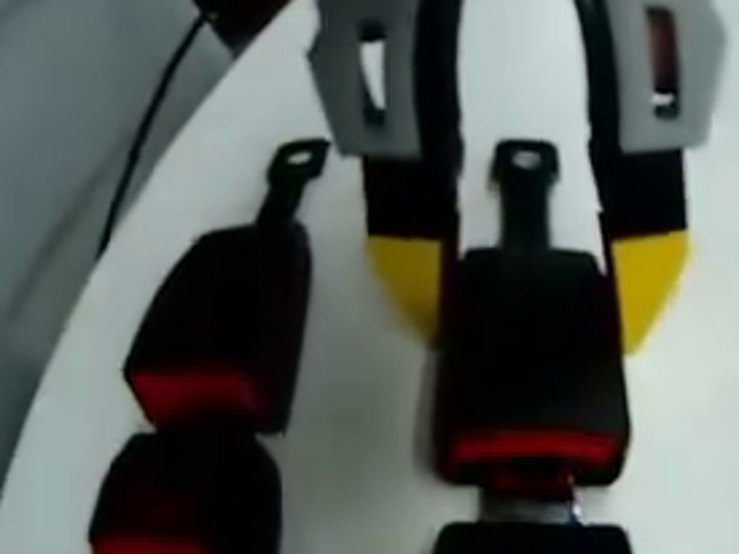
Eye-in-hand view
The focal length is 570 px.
Input: From the camera's viewpoint, is pixel (643,445) closer in than pixel (616,44)?
[1] No [2] Yes
Output: 1
Input: Say which is more distant from the camera: pixel (178,547) or pixel (184,211).
[1] pixel (184,211) [2] pixel (178,547)
Output: 1
Input: Please tell me the depth of pixel (380,264) as seen from the camera.
[1] 2.5 cm [2] 15.6 cm [3] 8.5 cm [4] 4.6 cm
Output: 2
Input: depth check: pixel (455,525) beyond pixel (565,194)?
[1] Yes [2] No
Output: 2
Input: Between pixel (565,194) and pixel (455,525), what's the distance?
[1] 14.9 cm [2] 3.6 cm [3] 7.3 cm [4] 1.7 cm
Output: 1
Input: Please determine how far apart pixel (380,264) and pixel (178,547) are.
[1] 4.6 cm [2] 9.0 cm [3] 2.4 cm [4] 1.2 cm
Output: 2
Input: Checking: how far is pixel (184,211) from pixel (643,445)?
[1] 8.8 cm [2] 21.8 cm [3] 13.9 cm [4] 5.6 cm
Output: 2
